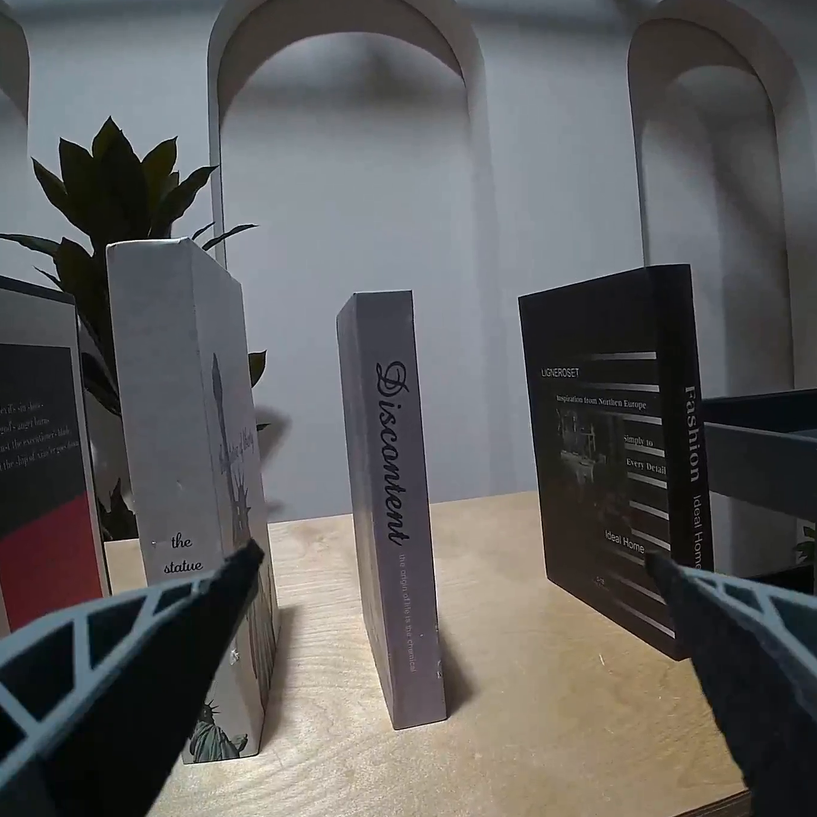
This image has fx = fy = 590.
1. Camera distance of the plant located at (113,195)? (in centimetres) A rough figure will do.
~118 centimetres
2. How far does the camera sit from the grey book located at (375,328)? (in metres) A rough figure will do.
~0.30 metres
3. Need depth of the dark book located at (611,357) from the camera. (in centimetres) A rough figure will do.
~39 centimetres
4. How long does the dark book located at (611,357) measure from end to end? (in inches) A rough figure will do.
~10 inches
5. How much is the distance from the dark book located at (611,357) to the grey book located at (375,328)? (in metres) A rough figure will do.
~0.17 metres
